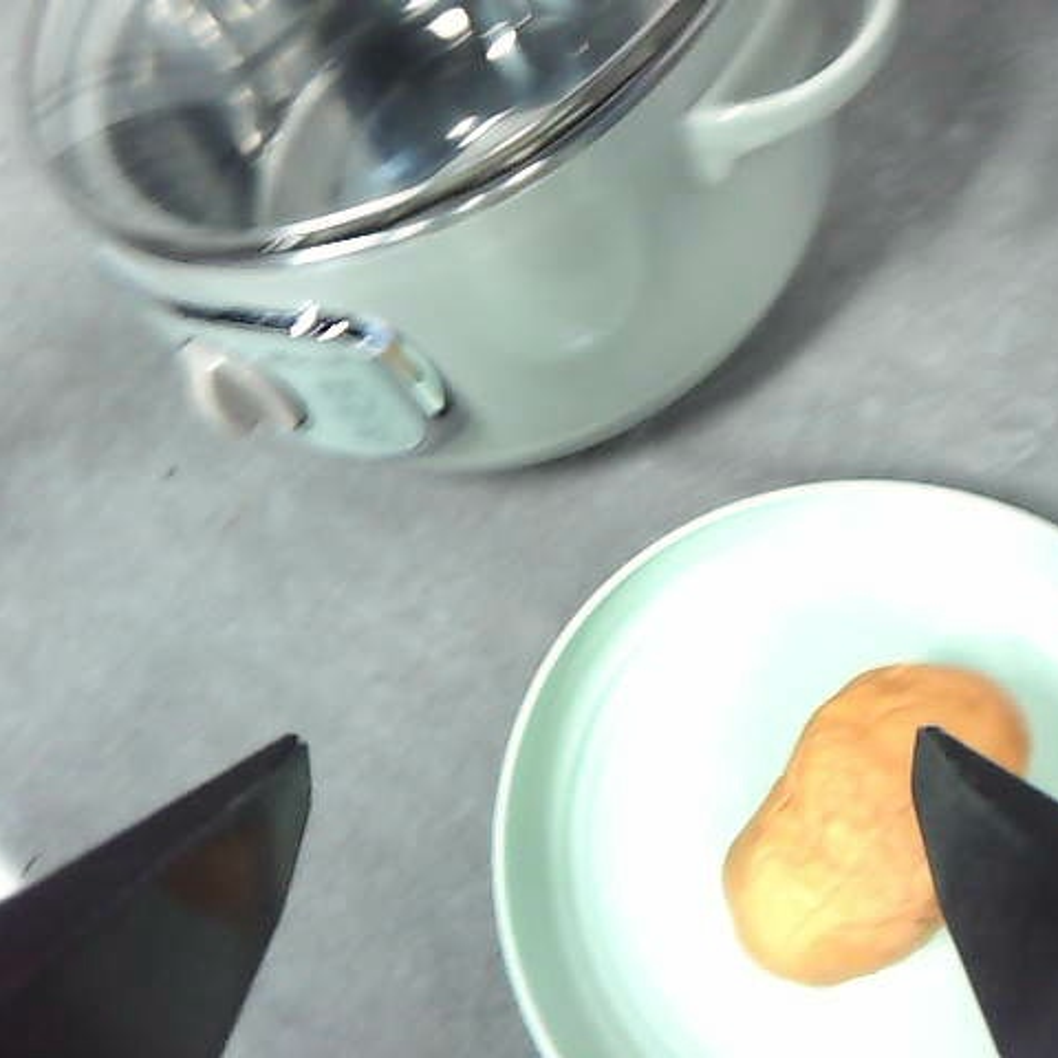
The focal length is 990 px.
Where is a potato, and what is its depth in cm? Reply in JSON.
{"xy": [829, 893], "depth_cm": 23.1}
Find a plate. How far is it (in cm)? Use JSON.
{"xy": [673, 695], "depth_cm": 31.1}
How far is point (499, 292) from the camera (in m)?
0.26
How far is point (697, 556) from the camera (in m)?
0.31
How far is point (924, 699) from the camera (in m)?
0.24
